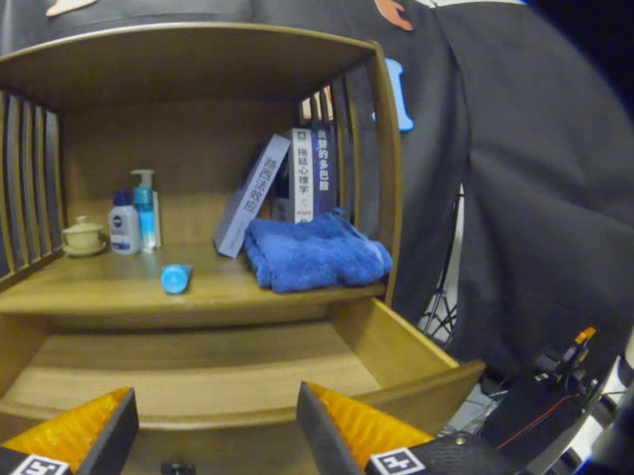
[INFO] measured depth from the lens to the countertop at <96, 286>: 32.4 centimeters
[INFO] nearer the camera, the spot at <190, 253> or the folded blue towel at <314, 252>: The folded blue towel at <314, 252>
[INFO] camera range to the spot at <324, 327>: 51.2 centimeters
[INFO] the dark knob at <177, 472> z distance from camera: 14.7 centimeters
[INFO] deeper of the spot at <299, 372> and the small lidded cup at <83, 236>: The small lidded cup at <83, 236>
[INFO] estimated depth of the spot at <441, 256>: 110.1 centimeters
